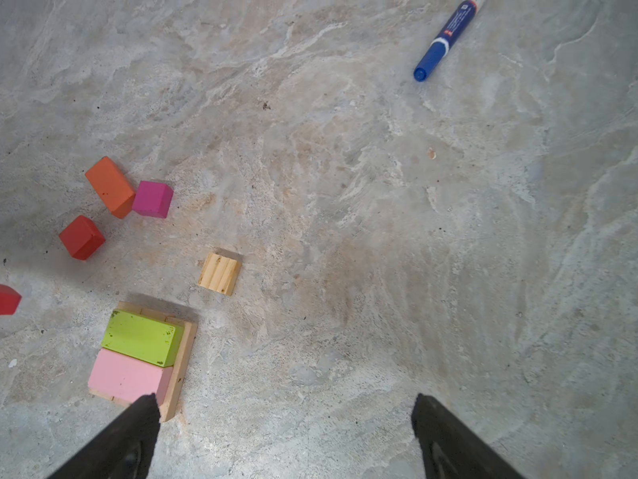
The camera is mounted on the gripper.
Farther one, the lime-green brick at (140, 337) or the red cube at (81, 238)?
The red cube is deeper.

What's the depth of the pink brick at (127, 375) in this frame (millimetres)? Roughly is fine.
The pink brick at (127, 375) sits about 187 mm away.

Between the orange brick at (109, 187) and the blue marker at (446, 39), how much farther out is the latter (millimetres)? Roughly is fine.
Around 44 mm deeper.

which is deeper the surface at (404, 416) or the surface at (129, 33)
The surface at (129, 33) is further away.

